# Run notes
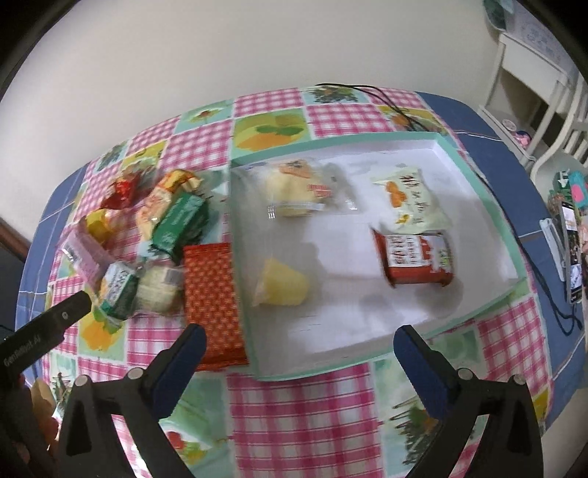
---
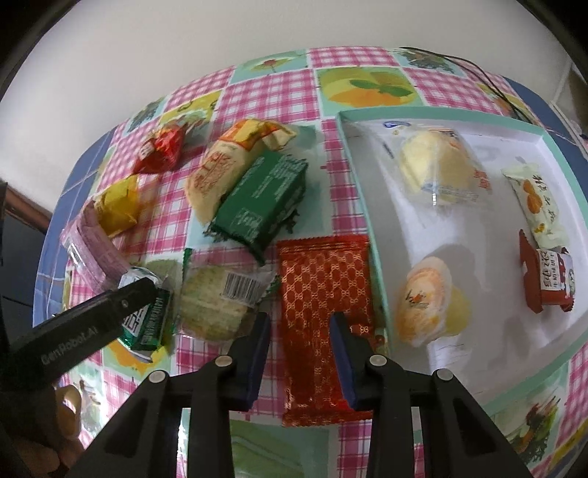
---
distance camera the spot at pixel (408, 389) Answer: The depth is 0.057m.
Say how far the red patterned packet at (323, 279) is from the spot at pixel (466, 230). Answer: roughly 0.116m
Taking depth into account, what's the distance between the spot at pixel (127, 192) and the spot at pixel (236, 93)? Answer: My estimate is 0.186m.
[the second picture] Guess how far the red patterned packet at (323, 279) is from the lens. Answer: I'd estimate 0.133m.
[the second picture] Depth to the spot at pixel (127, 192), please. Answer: The spot at pixel (127, 192) sits about 0.182m away.
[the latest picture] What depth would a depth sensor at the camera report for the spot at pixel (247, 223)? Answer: Maybe 0.143m.
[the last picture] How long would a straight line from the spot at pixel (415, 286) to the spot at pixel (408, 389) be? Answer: Looks like 0.066m.
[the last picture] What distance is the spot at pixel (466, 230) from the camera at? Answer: That's 0.135m.
